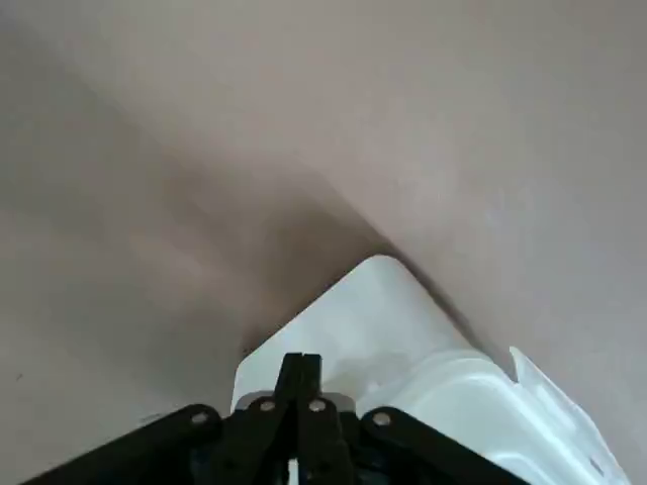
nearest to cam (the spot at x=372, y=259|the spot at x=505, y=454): the spot at x=505, y=454
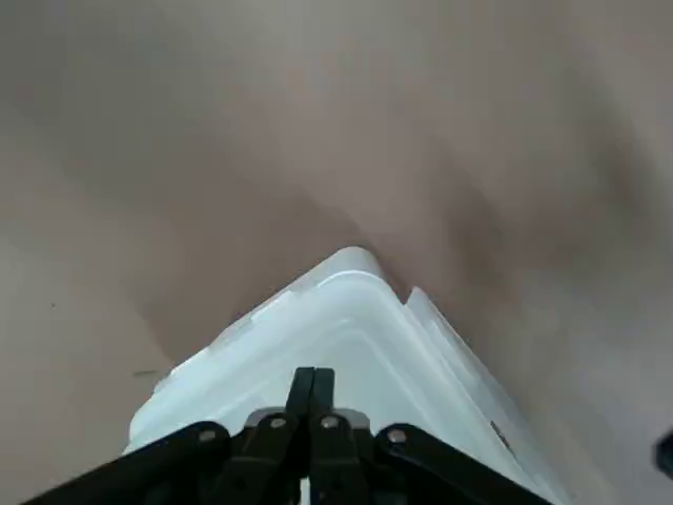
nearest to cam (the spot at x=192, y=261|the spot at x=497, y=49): the spot at x=497, y=49
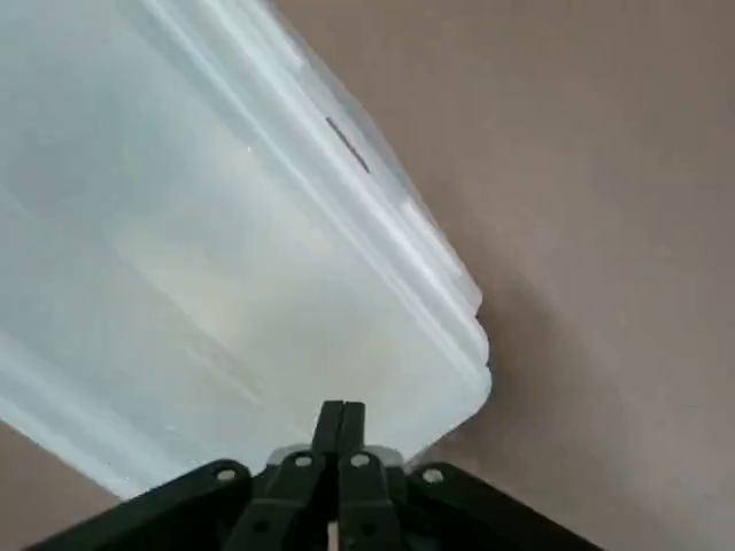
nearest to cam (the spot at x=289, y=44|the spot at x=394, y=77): the spot at x=289, y=44
